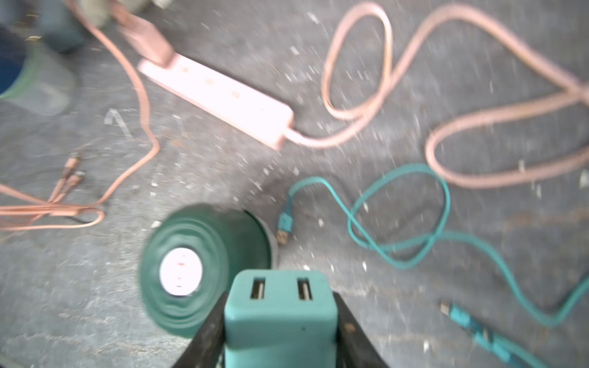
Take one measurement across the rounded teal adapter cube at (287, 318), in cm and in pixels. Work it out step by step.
Physical span ≈ 3.8 cm
Edge pixels: (224, 318), (337, 318)
Apparent span = 337 − 224 = 113 px
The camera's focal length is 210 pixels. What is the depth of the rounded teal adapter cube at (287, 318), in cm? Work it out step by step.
Depth = focal length × physical span ÷ apparent span = 210 × 3.8 ÷ 113 = 7.1 cm
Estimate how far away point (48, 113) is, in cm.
34.3
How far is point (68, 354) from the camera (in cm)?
25.0
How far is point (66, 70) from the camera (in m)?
0.357
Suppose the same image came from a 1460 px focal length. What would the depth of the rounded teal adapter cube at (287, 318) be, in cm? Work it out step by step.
Depth = focal length × physical span ÷ apparent span = 1460 × 3.8 ÷ 113 = 49.1 cm
